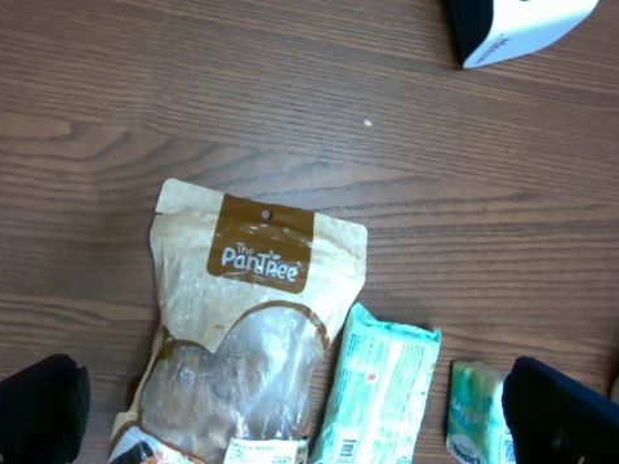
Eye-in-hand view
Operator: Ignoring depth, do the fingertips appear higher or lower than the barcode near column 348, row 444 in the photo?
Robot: In the photo, the fingertips appear higher than the barcode near column 348, row 444.
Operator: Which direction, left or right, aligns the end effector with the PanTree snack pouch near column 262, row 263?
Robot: Hmm, left.
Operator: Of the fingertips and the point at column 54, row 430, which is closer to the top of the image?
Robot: The fingertips are closer to the top edge than the point at column 54, row 430.
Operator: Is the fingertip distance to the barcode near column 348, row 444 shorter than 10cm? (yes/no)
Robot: no
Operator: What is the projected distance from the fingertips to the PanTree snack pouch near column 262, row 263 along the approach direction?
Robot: Something like 177mm.
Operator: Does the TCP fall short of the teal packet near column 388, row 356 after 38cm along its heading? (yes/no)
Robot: no
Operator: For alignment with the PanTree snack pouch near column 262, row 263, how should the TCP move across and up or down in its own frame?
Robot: Move the gripper 14mm left and 73mm down.
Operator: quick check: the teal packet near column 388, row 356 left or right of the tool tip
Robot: My answer: right.
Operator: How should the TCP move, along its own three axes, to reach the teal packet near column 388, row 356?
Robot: Go 77mm right, 142mm down and 163mm forward.
